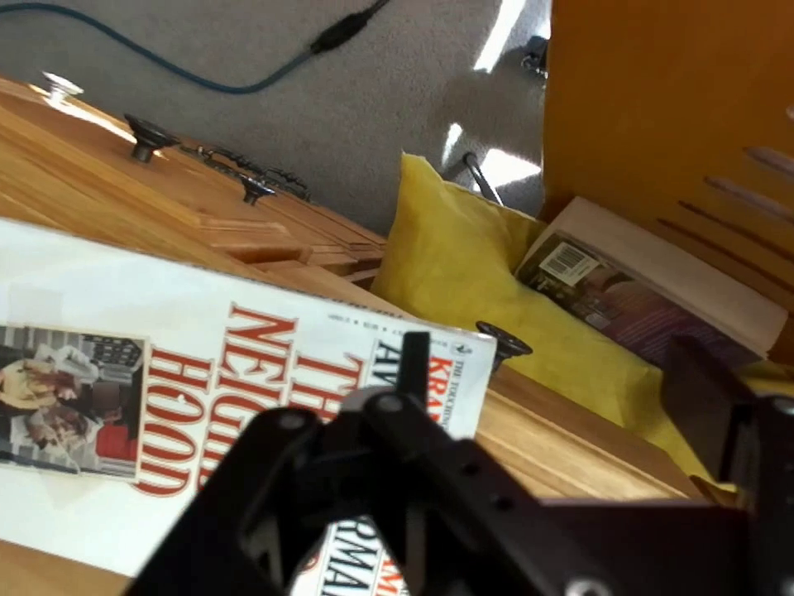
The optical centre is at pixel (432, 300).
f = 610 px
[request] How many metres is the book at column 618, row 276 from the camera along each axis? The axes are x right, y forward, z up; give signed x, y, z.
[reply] [0.128, 0.420, 0.017]
